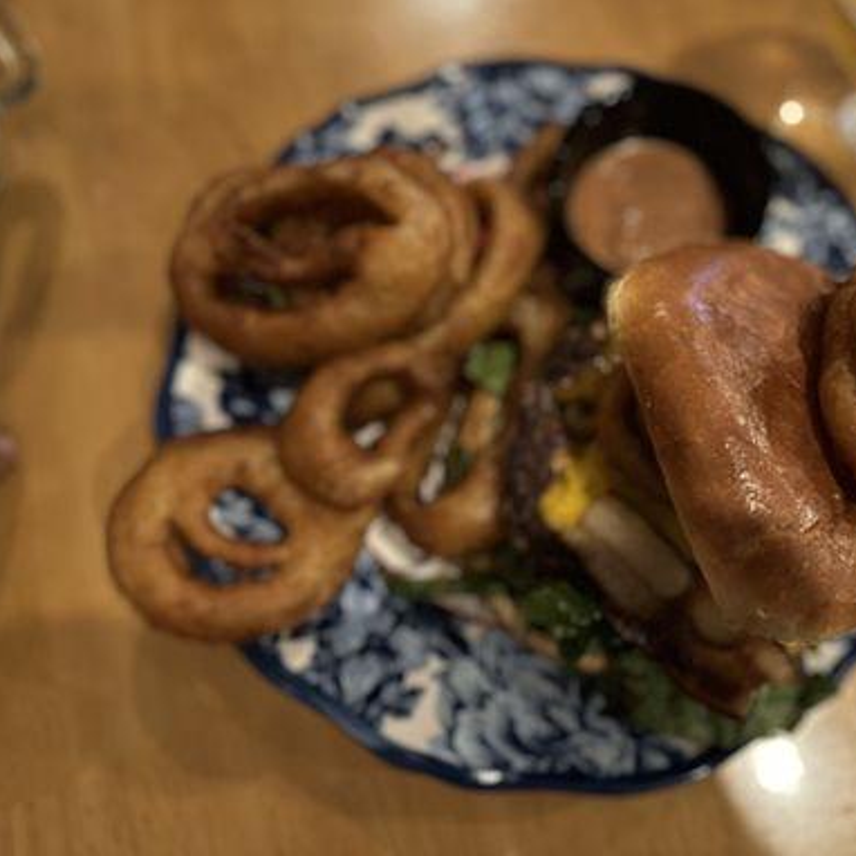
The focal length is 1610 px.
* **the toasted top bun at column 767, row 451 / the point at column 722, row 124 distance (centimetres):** 21.2
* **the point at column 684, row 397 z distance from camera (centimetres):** 41.5
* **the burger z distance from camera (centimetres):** 40.6
